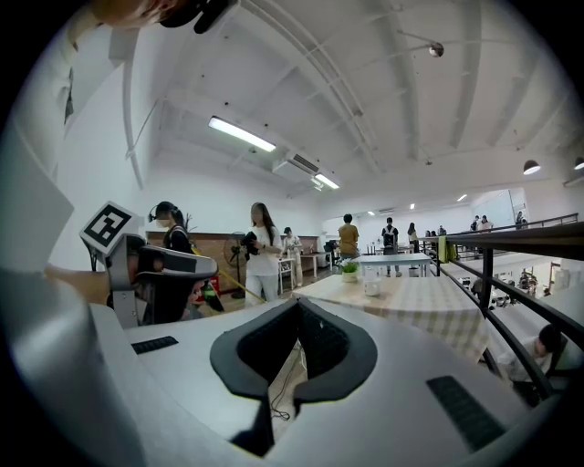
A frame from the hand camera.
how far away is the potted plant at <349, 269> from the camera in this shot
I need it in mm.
approx. 853mm
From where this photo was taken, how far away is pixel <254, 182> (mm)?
approx. 3105mm
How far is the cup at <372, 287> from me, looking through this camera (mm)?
approx. 562mm
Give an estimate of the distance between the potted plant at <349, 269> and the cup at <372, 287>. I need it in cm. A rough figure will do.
approx. 29cm
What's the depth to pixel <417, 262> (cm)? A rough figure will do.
approx. 126cm
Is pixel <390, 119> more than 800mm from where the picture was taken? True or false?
true
